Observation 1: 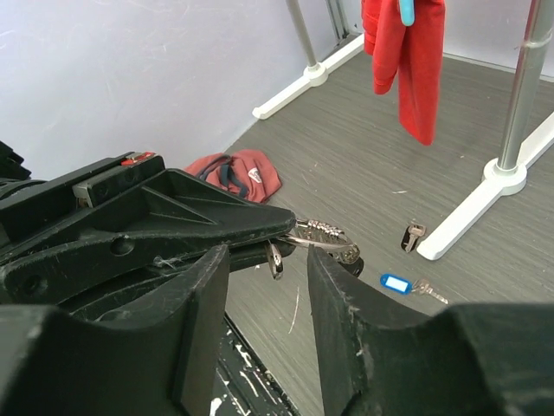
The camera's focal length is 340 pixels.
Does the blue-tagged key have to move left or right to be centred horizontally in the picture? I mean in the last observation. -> Left
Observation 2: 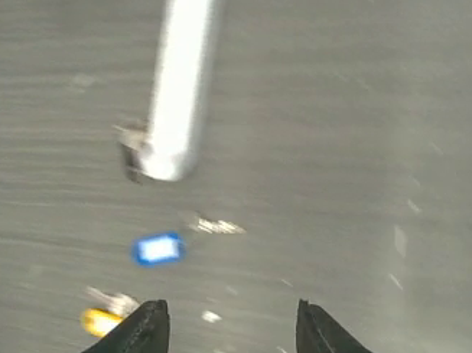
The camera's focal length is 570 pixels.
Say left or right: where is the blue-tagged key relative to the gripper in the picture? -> Left
